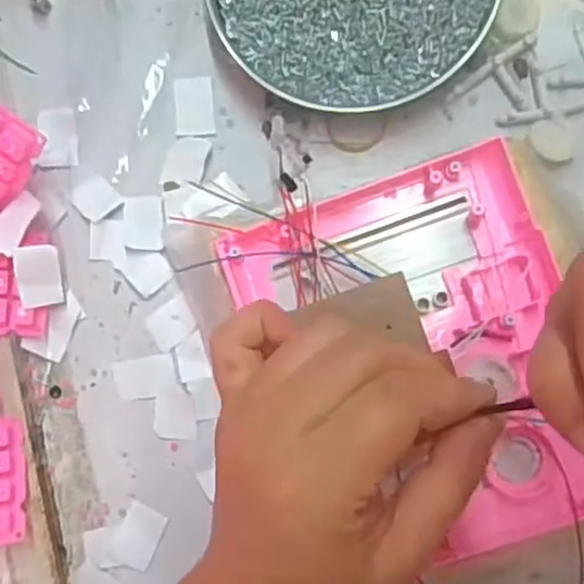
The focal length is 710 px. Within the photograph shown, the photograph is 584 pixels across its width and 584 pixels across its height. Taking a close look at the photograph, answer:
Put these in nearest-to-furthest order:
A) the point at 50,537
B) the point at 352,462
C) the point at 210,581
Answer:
1. the point at 352,462
2. the point at 210,581
3. the point at 50,537

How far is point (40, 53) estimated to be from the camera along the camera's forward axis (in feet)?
1.226

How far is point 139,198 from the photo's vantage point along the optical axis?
0.360 m

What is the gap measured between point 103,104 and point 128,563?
231 millimetres

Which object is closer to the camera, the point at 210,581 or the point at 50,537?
the point at 210,581

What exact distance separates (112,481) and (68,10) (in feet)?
0.789

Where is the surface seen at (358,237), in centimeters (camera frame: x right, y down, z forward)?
(2.9, -2.3, 31.7)

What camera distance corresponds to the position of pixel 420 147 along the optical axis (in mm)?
357

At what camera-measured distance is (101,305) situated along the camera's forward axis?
0.357 meters

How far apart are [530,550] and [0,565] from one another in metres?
0.246

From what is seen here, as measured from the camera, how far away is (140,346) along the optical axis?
353 millimetres

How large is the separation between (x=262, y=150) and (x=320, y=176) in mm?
34

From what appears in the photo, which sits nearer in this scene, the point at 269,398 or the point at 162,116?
the point at 269,398

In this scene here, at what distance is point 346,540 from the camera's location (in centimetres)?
20.5

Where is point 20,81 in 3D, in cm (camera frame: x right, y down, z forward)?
(-14.0, -10.7, 37.1)

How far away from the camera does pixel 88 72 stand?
1.218ft

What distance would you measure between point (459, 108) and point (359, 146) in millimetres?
52

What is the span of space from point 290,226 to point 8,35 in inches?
7.48

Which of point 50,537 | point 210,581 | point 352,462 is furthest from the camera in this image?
point 50,537

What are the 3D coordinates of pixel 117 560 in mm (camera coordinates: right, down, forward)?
(-86, 132, 340)

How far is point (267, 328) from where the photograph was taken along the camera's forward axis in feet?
0.838

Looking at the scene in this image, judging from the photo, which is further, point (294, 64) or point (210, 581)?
point (294, 64)

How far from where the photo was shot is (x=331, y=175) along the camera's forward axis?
35.3 cm
